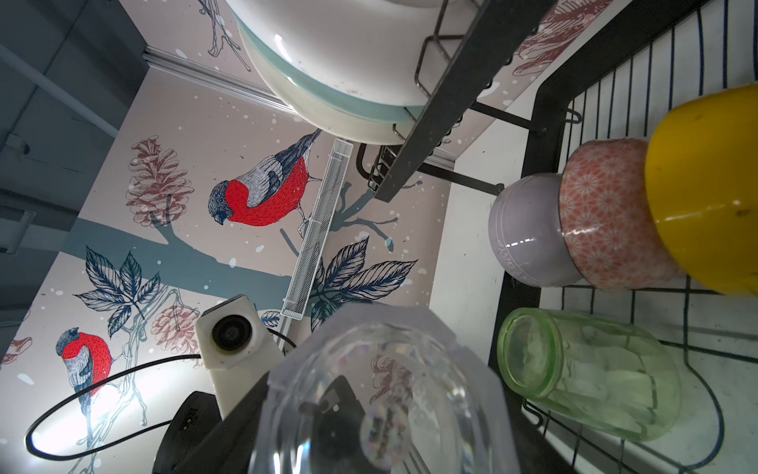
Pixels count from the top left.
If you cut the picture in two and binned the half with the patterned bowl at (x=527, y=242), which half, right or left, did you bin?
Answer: right
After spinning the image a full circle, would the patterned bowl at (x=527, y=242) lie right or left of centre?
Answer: right
